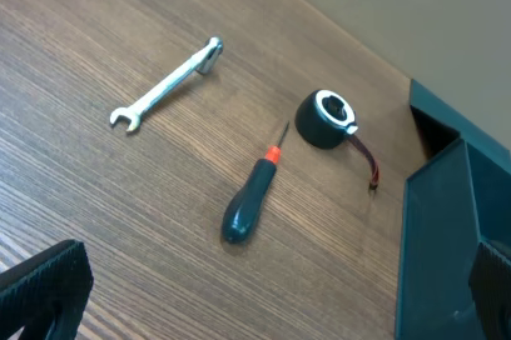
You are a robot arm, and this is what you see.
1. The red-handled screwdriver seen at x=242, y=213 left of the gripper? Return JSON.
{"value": true}
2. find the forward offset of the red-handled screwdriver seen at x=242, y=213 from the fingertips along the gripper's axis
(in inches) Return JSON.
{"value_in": 5.7}
